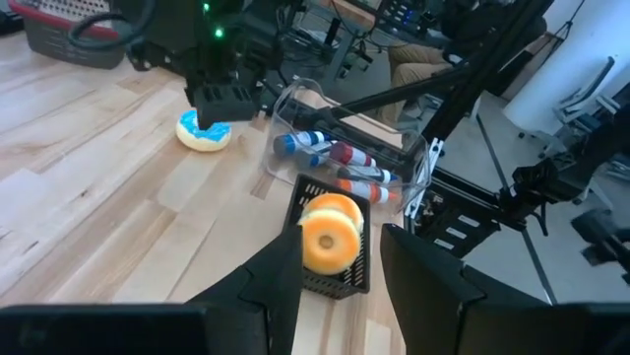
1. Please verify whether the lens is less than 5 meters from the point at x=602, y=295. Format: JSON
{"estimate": true}
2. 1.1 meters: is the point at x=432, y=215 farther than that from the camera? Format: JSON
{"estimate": false}
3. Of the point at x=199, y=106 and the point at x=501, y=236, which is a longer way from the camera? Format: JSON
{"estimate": "point at x=501, y=236"}
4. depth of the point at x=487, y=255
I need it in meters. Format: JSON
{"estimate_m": 2.028}
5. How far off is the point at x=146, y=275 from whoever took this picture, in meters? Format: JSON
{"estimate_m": 0.329}
